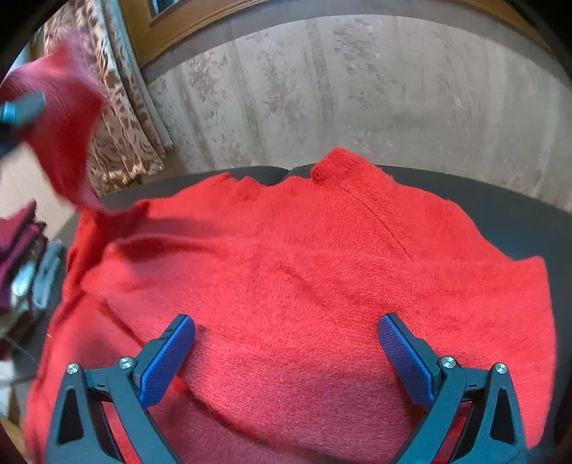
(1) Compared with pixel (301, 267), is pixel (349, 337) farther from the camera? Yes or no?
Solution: No
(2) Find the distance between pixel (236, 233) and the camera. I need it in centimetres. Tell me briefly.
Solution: About 17.9 centimeters from the camera.
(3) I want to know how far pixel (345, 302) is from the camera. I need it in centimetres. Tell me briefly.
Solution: Roughly 11.8 centimeters from the viewpoint.
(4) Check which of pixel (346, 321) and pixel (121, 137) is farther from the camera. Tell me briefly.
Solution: It would be pixel (121, 137).
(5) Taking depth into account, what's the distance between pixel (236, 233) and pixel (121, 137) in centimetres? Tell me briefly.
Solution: My estimate is 48.1 centimeters.
